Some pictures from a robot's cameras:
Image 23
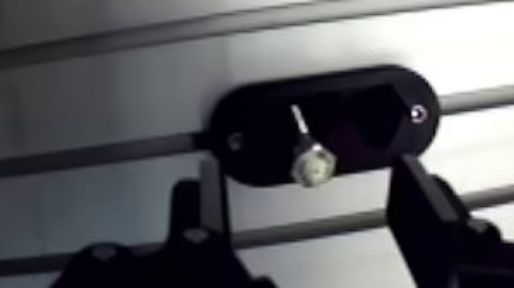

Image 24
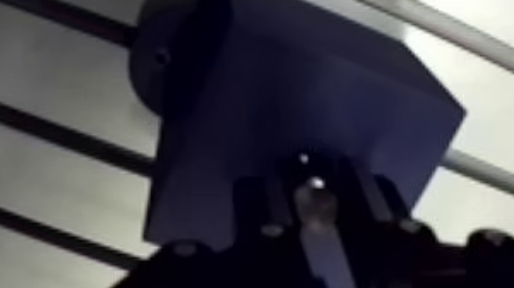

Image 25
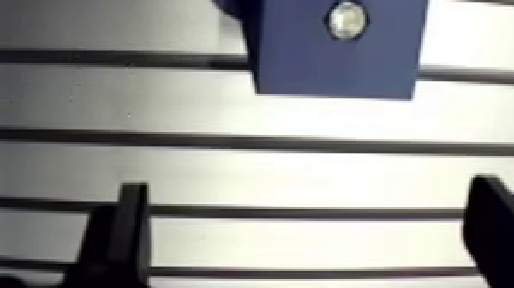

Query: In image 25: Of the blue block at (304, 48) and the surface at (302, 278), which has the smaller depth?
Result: blue block at (304, 48)
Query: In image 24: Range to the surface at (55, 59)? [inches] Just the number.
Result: 9.7
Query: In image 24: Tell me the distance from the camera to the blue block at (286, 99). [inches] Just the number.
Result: 7.2
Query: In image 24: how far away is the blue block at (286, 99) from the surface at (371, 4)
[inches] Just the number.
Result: 3.3
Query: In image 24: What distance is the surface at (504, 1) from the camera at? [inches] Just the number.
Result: 9.6
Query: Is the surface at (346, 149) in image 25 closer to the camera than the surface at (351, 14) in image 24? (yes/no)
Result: No
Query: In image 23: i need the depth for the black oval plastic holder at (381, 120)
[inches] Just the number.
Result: 11.1
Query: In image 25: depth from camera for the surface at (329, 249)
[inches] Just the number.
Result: 17.0
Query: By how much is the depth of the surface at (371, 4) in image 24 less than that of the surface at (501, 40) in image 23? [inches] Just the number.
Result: 1.9
